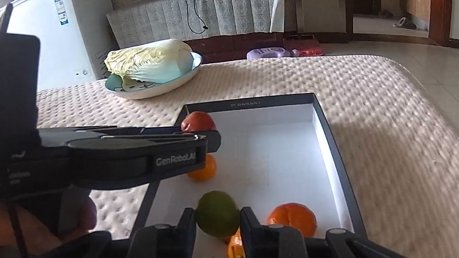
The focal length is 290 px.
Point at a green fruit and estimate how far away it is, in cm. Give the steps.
Pixel: (216, 209)
Edge pixels: (217, 190), (217, 237)
Span in pixels = 237 - 190 = 47 px
Physical span ~ 2.4 cm
Depth = focal length * physical span / span in pixels = 290 * 2.4 / 47 = 14.8 cm
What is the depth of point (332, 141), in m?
0.260
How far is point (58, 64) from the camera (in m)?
1.811
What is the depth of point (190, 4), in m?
1.648
